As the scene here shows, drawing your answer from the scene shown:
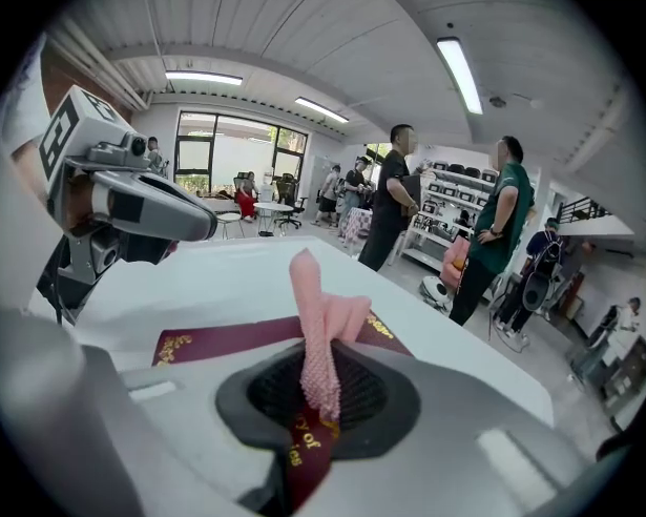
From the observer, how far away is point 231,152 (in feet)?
10.947

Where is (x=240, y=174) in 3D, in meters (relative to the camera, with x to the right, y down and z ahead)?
(-2.080, -2.101, 3.438)

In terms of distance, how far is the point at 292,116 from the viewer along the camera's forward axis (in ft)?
11.135

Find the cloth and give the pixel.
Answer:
(321, 328)

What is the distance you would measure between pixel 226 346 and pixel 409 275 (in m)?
2.824

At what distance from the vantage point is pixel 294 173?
15.105 ft

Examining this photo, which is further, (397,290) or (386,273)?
(386,273)

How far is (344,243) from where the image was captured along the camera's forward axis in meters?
3.189

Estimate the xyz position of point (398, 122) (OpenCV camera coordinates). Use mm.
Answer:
(1698, -3073, 2707)

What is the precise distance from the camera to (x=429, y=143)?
2.723m

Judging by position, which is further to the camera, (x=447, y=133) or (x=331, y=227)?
(x=331, y=227)

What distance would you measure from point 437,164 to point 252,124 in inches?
177.97

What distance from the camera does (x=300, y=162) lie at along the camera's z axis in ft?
14.825

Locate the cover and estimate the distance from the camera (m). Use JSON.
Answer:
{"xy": [227, 338], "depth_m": 0.121}

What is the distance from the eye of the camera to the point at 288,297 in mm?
276

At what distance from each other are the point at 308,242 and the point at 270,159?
4.678 m

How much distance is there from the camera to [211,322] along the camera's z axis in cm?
18.7

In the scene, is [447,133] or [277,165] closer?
[447,133]

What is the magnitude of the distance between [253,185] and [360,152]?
403.8 centimetres
